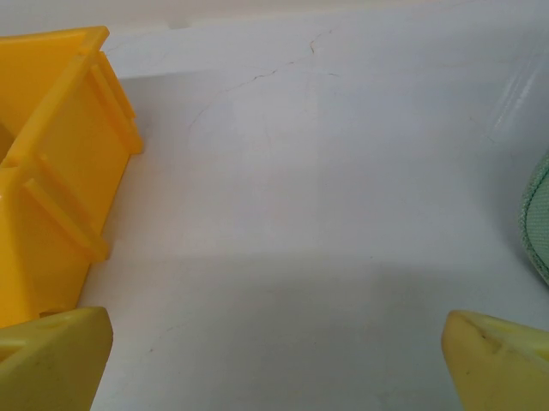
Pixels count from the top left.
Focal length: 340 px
the yellow-orange bin near (60,171) lateral offset from the jaws	Left 0.102 m.
Camera frame vertical offset sign from the gripper axis for the yellow-orange bin near (60,171)	Up.
depth reading for the yellow-orange bin near (60,171)	0.156 m.
